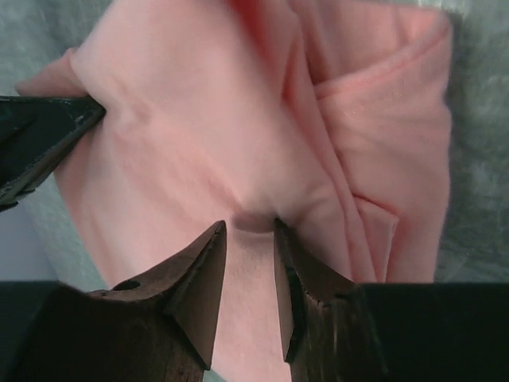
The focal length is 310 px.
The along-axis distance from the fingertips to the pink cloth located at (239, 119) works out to 16 mm.
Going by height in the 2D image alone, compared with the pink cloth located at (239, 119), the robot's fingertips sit lower.
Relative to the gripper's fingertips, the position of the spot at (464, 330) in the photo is lower.
